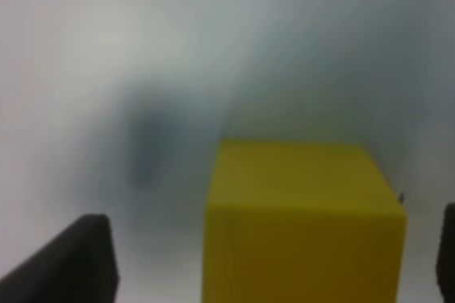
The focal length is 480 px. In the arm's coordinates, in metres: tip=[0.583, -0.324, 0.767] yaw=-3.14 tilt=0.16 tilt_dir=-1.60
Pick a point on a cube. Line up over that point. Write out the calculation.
Cube: at (302, 226)
Where the gripper would land: (271, 237)
Gap right in the image ≈ 0.005 m
Gap up in the image ≈ 0.014 m
Image right, in the arm's axes = (cos(yaw), sin(yaw)) = (cos(-3.14), sin(-3.14)) = (-1.000, -0.002)
Image up, in the arm's axes = (-sin(yaw), cos(yaw)) = (0.002, -1.000)
Move = gap right × image right + gap up × image up = 0.005 × (-1.000, -0.002) + 0.014 × (0.002, -1.000) = (-0.005, -0.014) m
Goal = tip + move = (0.583, -0.324) + (-0.005, -0.014) = (0.578, -0.338) m
Distance to move = √((-0.005)² + (-0.014)²) = 0.015 m
Lined up already (within 0.02 m)? 0.015 < 0.02, so yes
